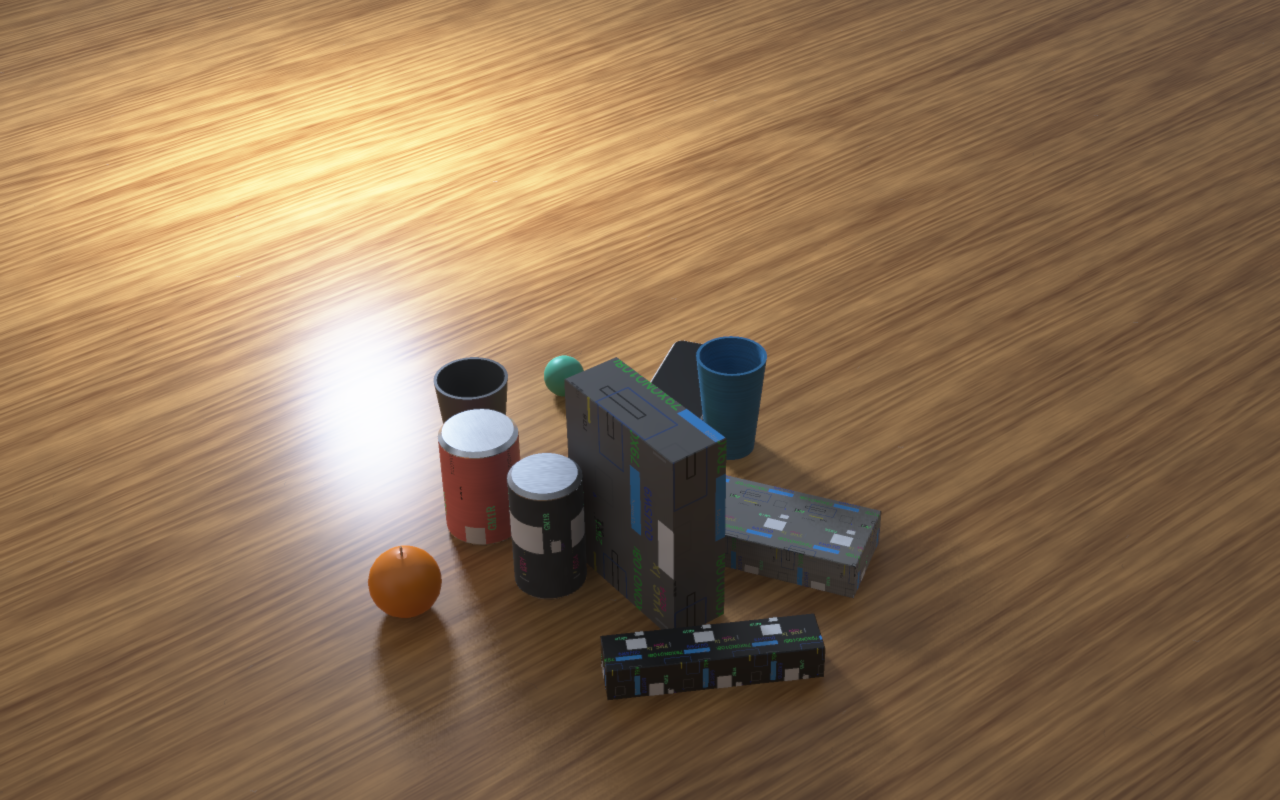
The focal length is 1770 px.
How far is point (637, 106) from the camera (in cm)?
241.0
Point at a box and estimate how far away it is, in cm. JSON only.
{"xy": [712, 656], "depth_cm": 148.2}
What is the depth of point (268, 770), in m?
1.433
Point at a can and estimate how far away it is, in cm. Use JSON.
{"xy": [478, 474], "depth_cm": 160.5}
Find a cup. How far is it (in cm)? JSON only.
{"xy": [732, 390], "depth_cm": 170.0}
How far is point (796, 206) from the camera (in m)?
2.176
